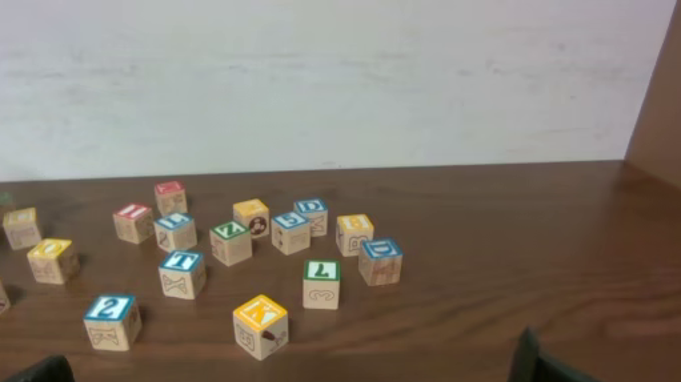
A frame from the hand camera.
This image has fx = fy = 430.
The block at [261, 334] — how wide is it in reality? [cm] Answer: Around 4.3 cm.
